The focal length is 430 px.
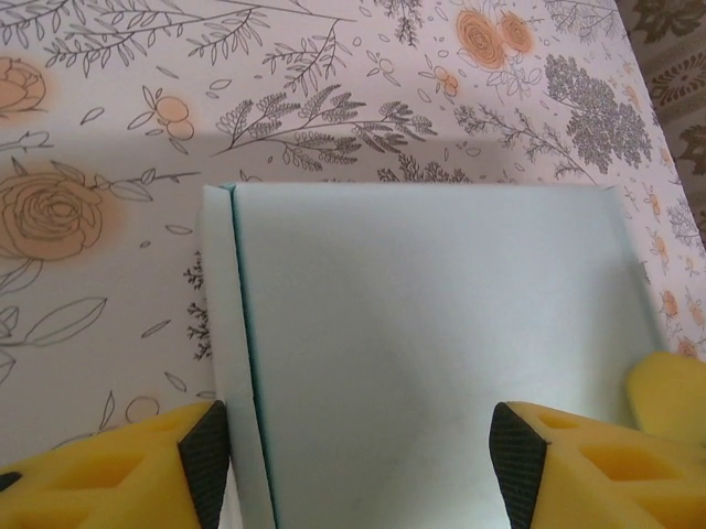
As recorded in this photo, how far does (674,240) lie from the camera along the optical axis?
32.6 cm

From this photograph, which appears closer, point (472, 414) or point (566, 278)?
point (472, 414)

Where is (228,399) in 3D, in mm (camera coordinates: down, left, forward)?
(29, 28, 93)

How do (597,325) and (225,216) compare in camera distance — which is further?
(597,325)

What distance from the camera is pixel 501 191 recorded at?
5.62 inches

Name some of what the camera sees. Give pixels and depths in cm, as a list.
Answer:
- paper box (441,298): 12.4 cm
- cloth (99,121): 13.4 cm

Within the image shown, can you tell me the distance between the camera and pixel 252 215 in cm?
10.6

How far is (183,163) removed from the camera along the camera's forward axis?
14.4cm

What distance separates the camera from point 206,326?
136 millimetres

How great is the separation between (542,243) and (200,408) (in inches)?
4.63

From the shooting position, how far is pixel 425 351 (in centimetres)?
11.7

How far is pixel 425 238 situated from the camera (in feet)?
0.41

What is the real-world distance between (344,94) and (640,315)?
149 mm

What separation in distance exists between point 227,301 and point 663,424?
123 millimetres

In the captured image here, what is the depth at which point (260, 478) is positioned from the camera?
9.2cm

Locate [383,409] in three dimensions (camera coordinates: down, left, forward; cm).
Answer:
(3.6, -0.7, 10.8)

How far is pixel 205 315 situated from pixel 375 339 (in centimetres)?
5.8

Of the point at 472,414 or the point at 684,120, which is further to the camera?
the point at 684,120
